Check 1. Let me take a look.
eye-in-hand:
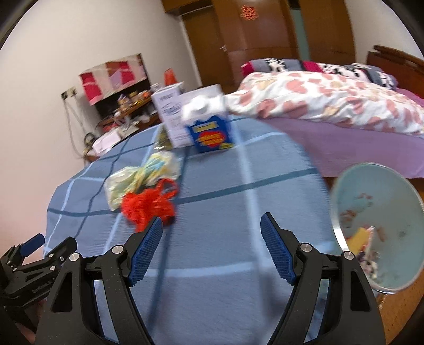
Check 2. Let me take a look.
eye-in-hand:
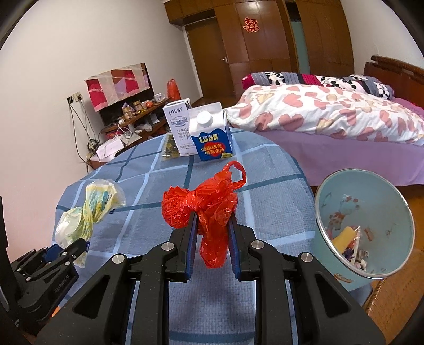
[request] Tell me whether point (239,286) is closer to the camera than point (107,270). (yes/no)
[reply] no
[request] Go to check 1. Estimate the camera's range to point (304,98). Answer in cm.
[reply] Point (304,98) sits 55 cm from the camera.
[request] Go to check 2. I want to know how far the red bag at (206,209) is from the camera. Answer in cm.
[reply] The estimated depth of the red bag at (206,209) from the camera is 11 cm.
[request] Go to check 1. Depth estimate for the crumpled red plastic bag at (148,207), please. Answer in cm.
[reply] The camera is separated from the crumpled red plastic bag at (148,207) by 19 cm.
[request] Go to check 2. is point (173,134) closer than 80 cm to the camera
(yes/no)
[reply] yes
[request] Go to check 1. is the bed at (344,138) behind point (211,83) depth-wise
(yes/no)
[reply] no
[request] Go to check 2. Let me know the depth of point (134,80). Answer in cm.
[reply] From the look of it, point (134,80) is 158 cm from the camera.
